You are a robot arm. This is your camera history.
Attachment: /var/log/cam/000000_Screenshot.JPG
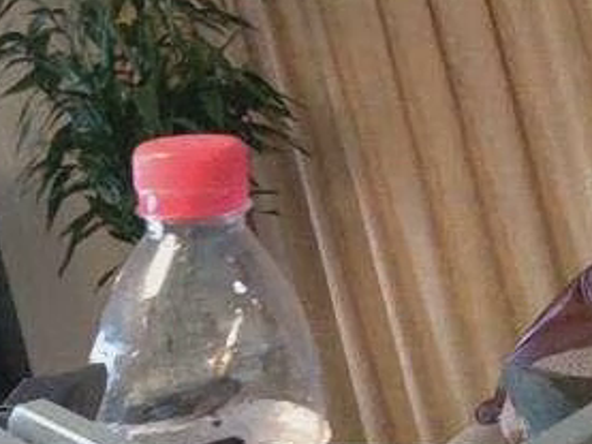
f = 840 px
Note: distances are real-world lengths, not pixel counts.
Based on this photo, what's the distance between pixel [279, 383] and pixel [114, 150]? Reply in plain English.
It comes to 1.92 m.
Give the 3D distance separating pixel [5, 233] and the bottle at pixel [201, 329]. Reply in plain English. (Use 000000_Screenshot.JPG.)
Approximately 2.63 m.
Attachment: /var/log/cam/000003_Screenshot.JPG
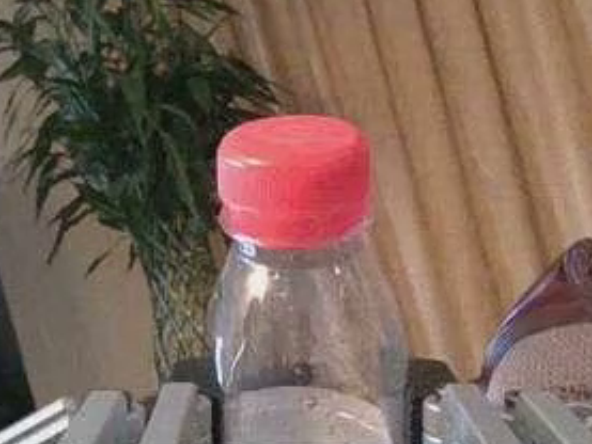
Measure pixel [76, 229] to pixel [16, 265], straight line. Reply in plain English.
About 0.25 m, straight-line.
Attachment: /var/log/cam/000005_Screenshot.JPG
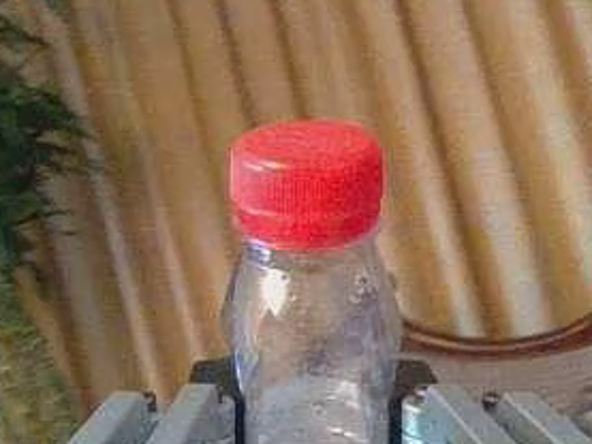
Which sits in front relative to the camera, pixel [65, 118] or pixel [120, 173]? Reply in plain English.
Pixel [65, 118] is the nearer one.
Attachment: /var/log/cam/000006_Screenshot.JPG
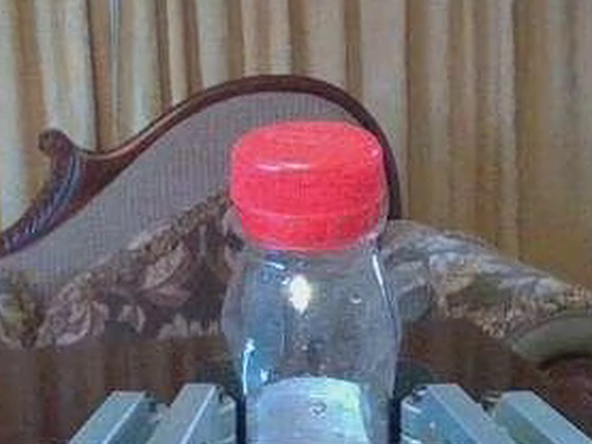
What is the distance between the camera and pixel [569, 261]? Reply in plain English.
2.69 m, roughly.
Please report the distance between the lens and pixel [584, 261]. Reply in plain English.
It's 2.70 m away.
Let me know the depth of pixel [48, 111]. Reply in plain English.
It's 2.35 m away.
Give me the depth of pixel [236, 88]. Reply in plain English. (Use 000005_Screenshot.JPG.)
About 2.45 m.
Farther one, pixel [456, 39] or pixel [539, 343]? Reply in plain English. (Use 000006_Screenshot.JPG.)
Pixel [456, 39] is the more distant one.
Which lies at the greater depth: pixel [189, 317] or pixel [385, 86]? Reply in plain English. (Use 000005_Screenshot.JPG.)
Pixel [189, 317] is deeper.
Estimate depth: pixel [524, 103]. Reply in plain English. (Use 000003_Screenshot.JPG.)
It's about 2.24 m away.
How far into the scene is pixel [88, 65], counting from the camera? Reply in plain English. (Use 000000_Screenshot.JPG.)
Pixel [88, 65] sits about 2.14 m away.
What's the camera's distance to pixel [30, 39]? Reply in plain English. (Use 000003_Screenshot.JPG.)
I'd say 2.13 m.
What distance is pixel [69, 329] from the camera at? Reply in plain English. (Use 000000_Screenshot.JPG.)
Around 2.80 m.
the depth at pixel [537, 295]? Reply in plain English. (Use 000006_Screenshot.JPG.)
1.22 m or so.
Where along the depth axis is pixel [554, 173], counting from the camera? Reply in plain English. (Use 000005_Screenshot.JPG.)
Pixel [554, 173] sits about 2.11 m away.
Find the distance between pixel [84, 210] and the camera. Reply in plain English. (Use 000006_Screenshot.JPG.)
Around 1.90 m.
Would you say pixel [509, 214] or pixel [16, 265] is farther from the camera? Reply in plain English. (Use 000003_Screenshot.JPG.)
Pixel [16, 265] is deeper.
